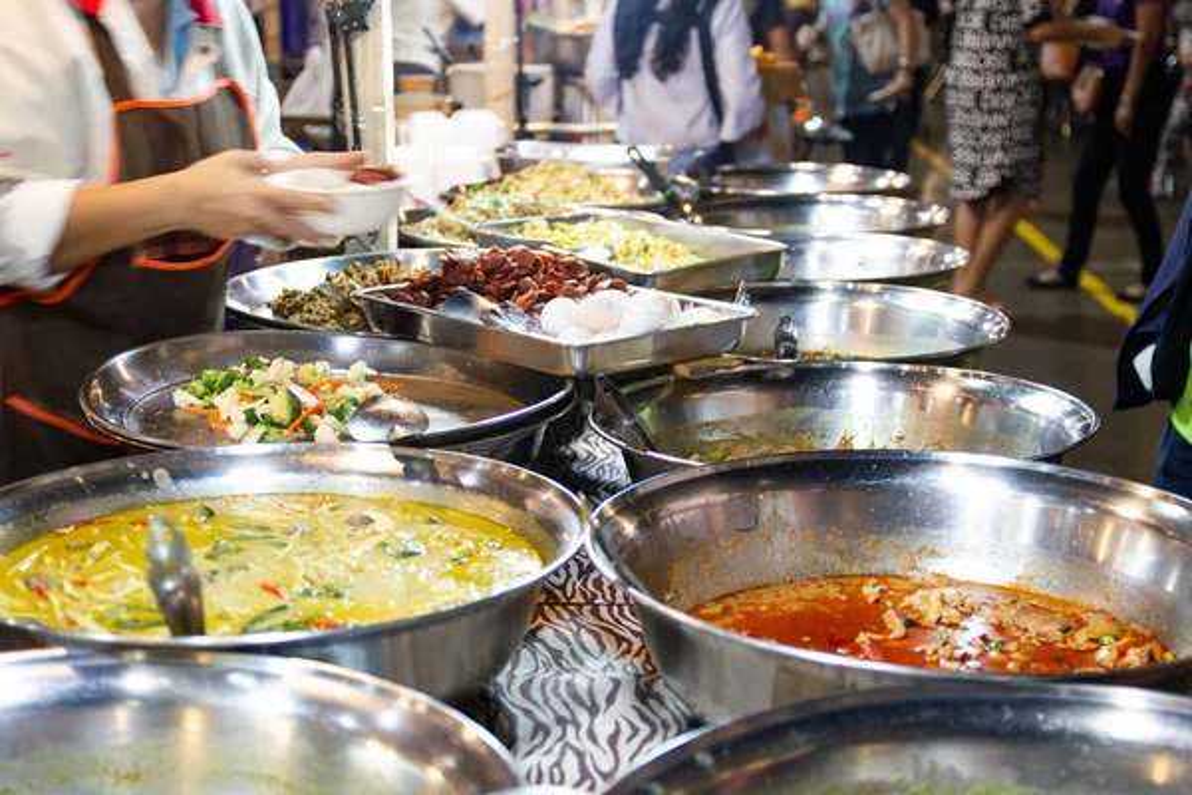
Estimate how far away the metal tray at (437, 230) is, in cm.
338.3
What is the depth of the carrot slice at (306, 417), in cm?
190.5
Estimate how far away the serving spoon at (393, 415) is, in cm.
186.6
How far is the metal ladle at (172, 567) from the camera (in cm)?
109.1
